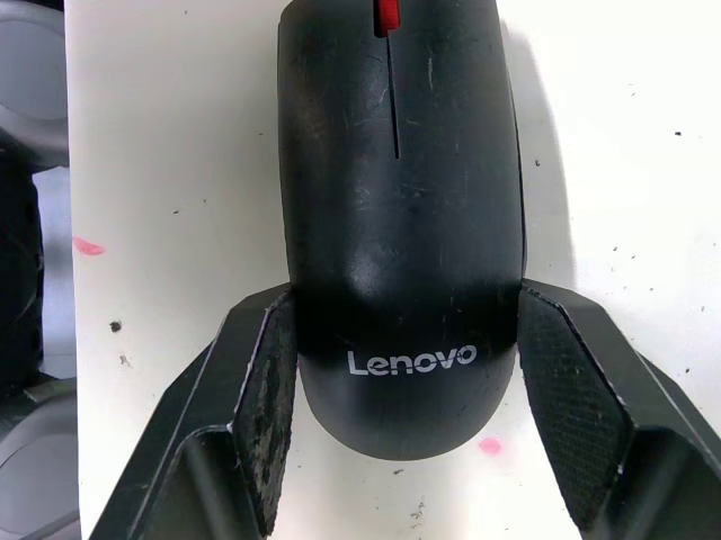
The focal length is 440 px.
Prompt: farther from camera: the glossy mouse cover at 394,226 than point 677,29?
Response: no

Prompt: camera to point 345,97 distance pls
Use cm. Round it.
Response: 9 cm

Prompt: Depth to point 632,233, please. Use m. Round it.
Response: 0.12 m

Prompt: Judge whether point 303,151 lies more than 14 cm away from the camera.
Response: no

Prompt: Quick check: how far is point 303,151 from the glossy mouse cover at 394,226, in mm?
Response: 27 mm

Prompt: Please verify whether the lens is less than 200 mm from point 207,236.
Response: yes

